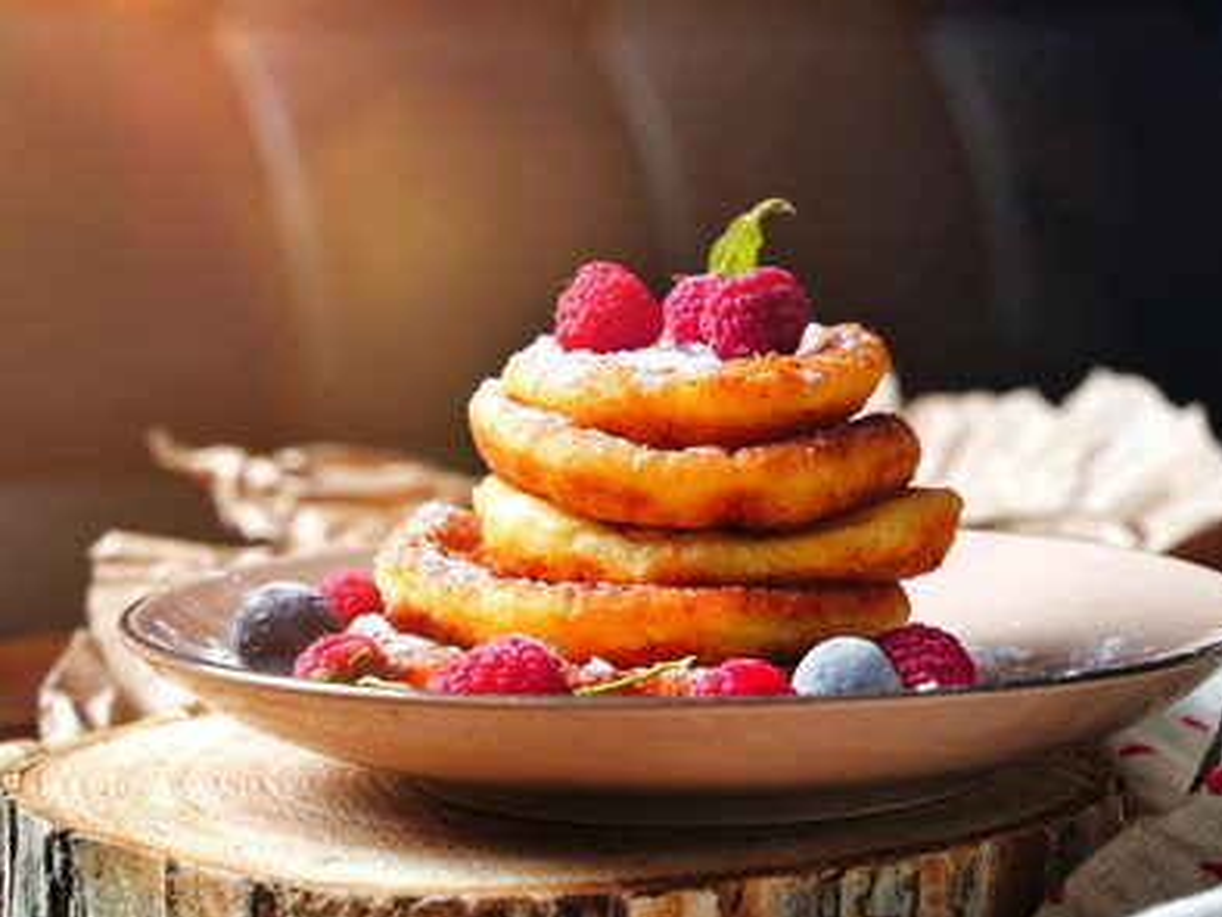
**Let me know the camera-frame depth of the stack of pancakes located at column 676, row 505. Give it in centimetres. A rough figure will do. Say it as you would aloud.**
seventy-two centimetres

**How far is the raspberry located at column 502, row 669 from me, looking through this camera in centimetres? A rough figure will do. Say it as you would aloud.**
sixty-eight centimetres

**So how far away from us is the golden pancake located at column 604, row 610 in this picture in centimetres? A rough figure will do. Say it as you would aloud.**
seventy-one centimetres

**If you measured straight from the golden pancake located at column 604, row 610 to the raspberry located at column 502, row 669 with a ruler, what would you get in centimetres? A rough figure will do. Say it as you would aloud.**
three centimetres

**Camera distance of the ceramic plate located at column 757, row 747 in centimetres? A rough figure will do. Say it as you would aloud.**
sixty-six centimetres

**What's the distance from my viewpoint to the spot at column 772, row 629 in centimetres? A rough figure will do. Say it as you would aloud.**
seventy-two centimetres

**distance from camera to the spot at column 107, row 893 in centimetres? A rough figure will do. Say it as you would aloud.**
sixty-eight centimetres

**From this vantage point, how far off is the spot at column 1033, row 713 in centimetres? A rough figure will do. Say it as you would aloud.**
sixty-seven centimetres

